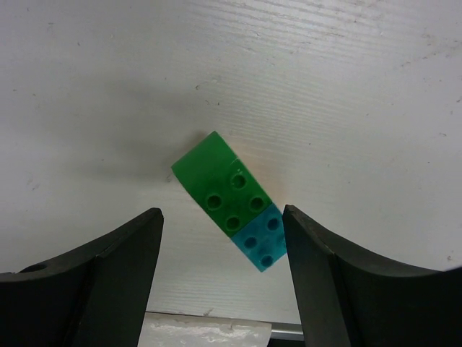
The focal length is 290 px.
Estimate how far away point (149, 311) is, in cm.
22.8
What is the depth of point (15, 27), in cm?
14.8
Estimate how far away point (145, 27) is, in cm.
15.5
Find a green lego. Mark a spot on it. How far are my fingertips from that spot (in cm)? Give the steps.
Where the fingertips would meet: pixel (222, 212), depth ~ 14.9 cm
Green lego: pixel (211, 173), depth ~ 14.6 cm
Ahead = object depth - fingertip depth = 14.6 - 14.9 = -0.3 cm
Right of the fingertips ~ -0.6 cm
Down from the fingertips ~ -2.0 cm
Distance = sqrt(ahead**2 + right**2 + down**2) = sqrt((-0.3)**2 + (-0.6)**2 + (-2.0)**2) = 2.1 cm
